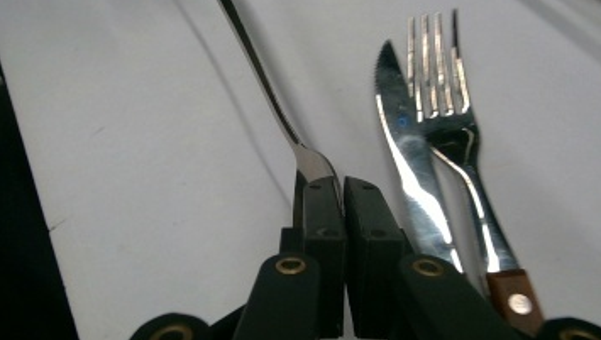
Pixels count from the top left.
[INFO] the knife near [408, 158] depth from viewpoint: 14.1 cm
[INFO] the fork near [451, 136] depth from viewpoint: 14.4 cm
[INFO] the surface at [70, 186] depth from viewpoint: 14.9 cm
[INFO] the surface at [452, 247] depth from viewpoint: 12.4 cm
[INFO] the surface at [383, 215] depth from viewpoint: 8.2 cm
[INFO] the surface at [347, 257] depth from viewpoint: 8.5 cm
